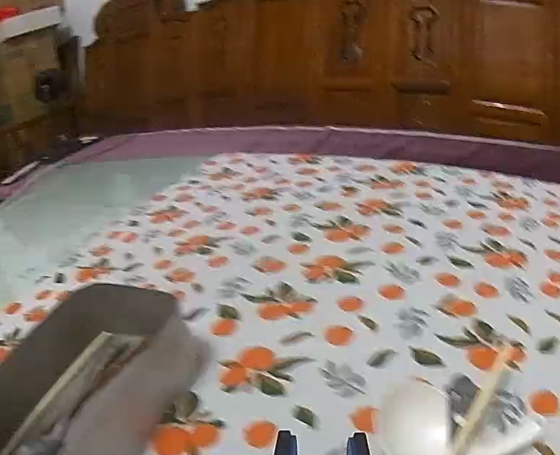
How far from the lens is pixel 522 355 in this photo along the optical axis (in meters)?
0.275

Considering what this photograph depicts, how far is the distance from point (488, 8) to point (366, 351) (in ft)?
3.821

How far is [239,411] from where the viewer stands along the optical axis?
10.72 inches

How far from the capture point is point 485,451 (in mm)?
208

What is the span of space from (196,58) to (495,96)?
3.404ft

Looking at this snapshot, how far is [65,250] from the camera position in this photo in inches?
22.43

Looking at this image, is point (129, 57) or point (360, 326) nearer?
point (360, 326)

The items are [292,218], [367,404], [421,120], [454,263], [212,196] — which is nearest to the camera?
[367,404]

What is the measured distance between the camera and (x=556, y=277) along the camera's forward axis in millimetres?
353

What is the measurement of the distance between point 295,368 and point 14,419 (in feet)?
0.740

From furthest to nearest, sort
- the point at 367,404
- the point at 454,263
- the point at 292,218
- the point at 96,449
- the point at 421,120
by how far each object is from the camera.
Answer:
1. the point at 421,120
2. the point at 292,218
3. the point at 454,263
4. the point at 367,404
5. the point at 96,449

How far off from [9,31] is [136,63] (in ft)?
2.189

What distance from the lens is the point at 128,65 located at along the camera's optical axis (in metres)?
1.756

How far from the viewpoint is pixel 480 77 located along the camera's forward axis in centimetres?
110.9

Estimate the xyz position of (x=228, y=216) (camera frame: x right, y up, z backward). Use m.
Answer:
(-0.063, 0.015, -0.553)

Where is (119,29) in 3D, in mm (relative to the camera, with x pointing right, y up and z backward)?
(-702, 908, -1744)

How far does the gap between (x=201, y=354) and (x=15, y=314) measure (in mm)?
264

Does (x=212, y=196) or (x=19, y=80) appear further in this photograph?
(x=19, y=80)

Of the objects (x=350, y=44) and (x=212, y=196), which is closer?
(x=212, y=196)

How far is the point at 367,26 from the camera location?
4.094 ft

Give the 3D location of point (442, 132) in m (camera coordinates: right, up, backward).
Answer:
(0.445, 0.286, -1.187)

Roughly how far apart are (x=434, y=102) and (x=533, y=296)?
3.213ft

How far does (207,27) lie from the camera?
60.24 inches
